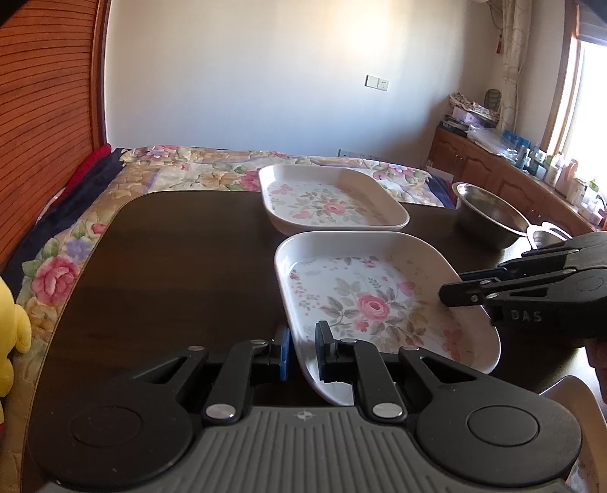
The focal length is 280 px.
**Question:** Say the depth of point (461, 101). Answer in a sentence.
**Answer:** From the lens, point (461, 101) is about 159.0 cm away.

**Question:** Depth-wise, which is further back, point (360, 89) or point (163, 149)? Answer in a sentence.
**Answer:** Of point (360, 89) and point (163, 149), the more remote from the camera is point (360, 89).

**Question:** How far does the camera sit from point (418, 36)? Answer in a sentence.
**Answer:** The photo places point (418, 36) at a depth of 139.2 cm.

